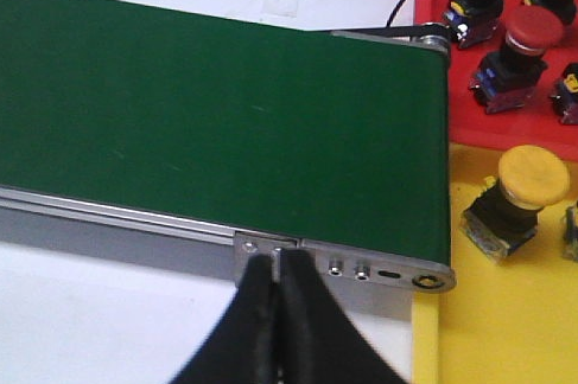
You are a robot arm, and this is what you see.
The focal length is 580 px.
1. need width of the yellow button at [534, 177]
In mm, please.
Around 36 mm, I'd say.
2. the depth at the yellow button at [534, 177]? In mm, please.
Somewhere near 314 mm.
3. The yellow tray is how far from the camera? In mm, please.
335 mm from the camera.
